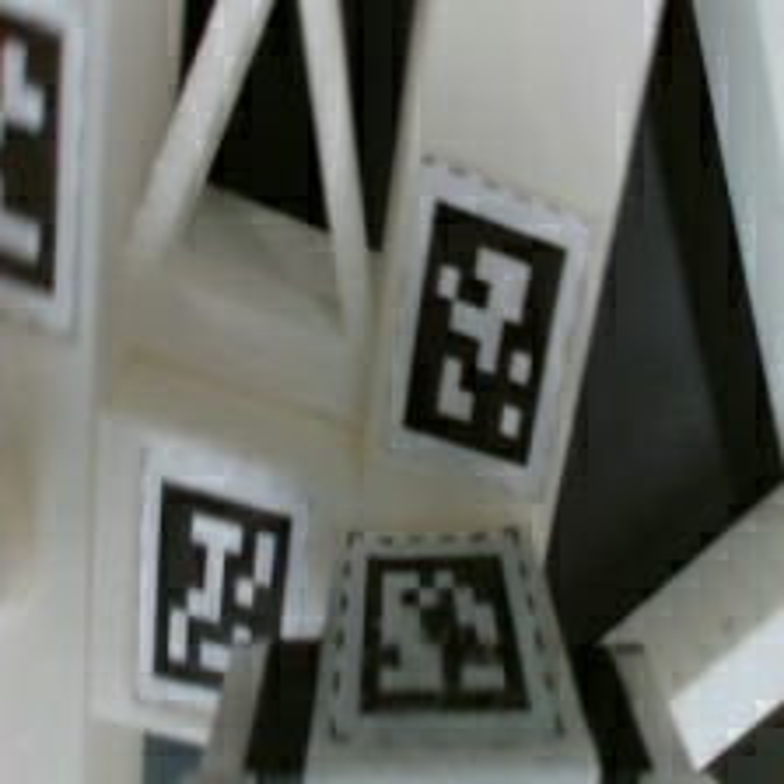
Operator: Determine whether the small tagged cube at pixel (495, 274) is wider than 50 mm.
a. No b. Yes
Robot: a.
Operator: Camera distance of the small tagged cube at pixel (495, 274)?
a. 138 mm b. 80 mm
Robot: b.
